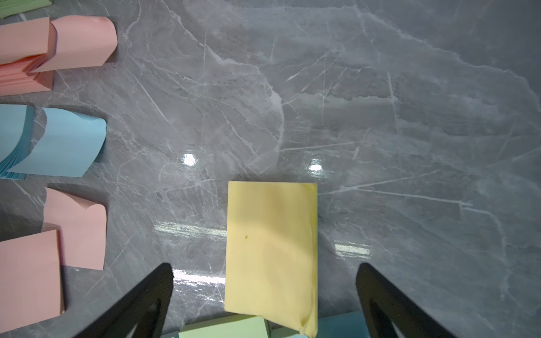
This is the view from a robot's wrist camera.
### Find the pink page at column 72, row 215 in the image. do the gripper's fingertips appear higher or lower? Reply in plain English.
The gripper's fingertips are lower in the image.

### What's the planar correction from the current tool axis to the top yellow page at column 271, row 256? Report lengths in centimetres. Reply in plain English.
To line the gripper up with the top yellow page at column 271, row 256 in its own frame, it should move 0.4 centimetres right and 4.0 centimetres down.

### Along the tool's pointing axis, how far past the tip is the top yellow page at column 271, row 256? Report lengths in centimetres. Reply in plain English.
For the fingertips to be even with the top yellow page at column 271, row 256, the arm must advance 4.2 centimetres.

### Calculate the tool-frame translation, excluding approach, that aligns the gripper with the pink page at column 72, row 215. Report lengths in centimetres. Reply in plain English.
Aligning the claw with the pink page at column 72, row 215 in the tool frame takes 20.2 centimetres left and 4.4 centimetres down.

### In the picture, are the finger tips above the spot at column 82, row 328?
Yes.

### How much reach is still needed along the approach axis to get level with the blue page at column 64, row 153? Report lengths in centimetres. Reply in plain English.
The gripper's remaining advance to be level with the blue page at column 64, row 153 is 11.4 centimetres.

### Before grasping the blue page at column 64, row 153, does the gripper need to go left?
Yes.

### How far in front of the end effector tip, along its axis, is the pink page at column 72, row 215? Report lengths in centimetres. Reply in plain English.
The approach depth from the fingertips to the pink page at column 72, row 215 is about 9.0 centimetres.

